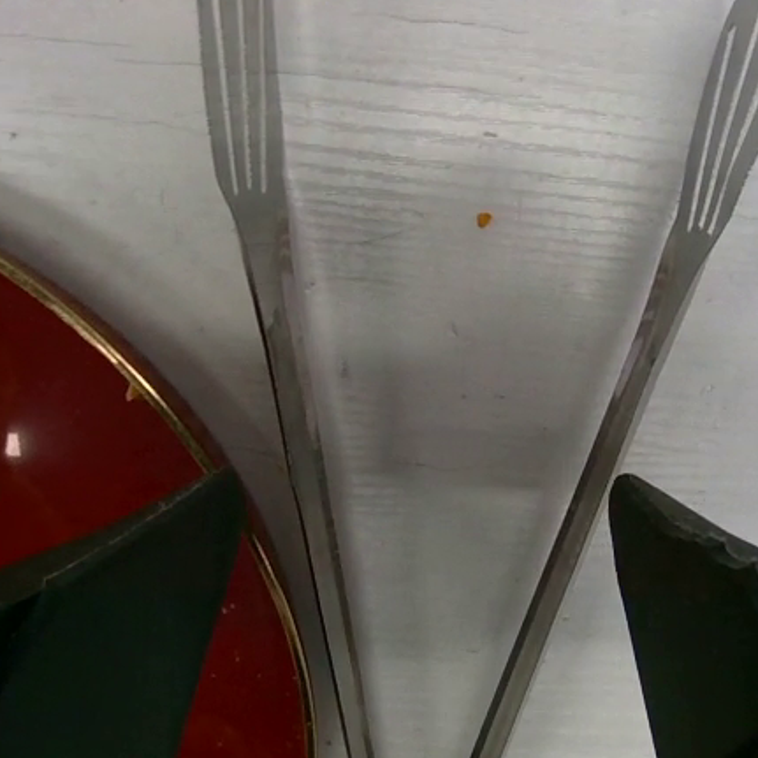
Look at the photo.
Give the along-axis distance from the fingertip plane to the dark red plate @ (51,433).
2.9 centimeters

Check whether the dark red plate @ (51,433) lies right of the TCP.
no

